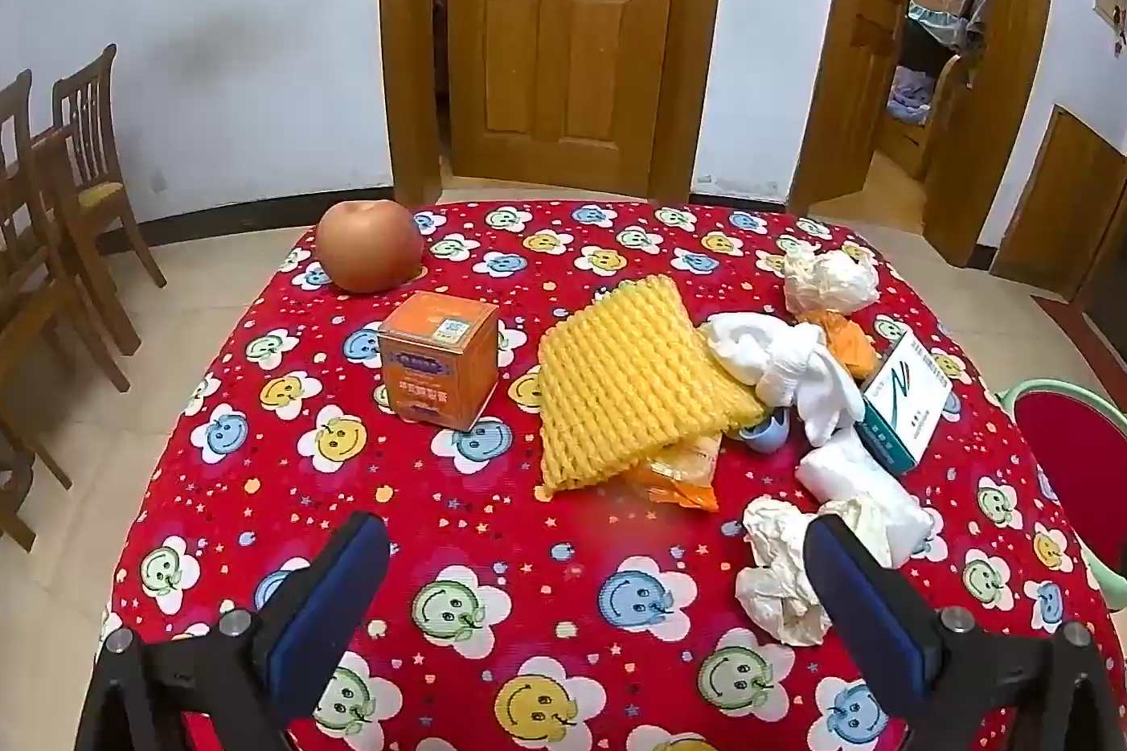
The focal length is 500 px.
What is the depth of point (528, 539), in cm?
19.7
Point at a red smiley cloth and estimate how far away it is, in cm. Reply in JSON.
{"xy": [572, 613], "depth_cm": 17.4}
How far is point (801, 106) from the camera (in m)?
1.31
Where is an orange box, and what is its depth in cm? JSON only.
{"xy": [440, 356], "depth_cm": 20.3}
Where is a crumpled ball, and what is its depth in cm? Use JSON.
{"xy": [831, 280], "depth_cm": 28.3}
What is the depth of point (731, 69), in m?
1.24
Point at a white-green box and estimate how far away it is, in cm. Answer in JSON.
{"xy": [903, 404], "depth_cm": 23.2}
